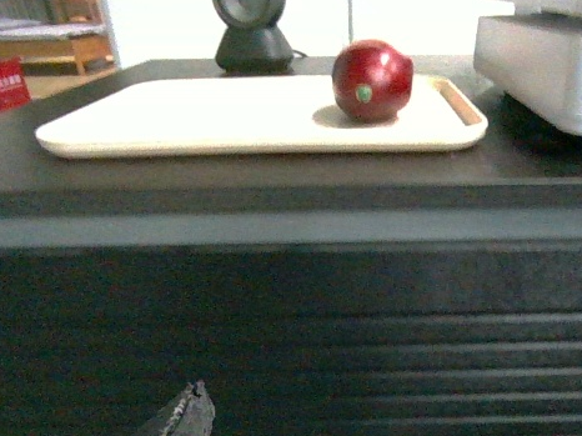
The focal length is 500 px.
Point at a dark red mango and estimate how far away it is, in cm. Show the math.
Pixel: (371, 81)
Endpoints: (373, 40), (373, 123)
Size in the image = 123 - 40 = 83 px
Physical size ≈ 5.7 cm
Depth = focal length * physical size / size in the image = 500 * 5.7 / 83 = 34.3 cm
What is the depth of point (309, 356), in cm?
33.4
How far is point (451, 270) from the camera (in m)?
0.304
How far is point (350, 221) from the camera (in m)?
0.289
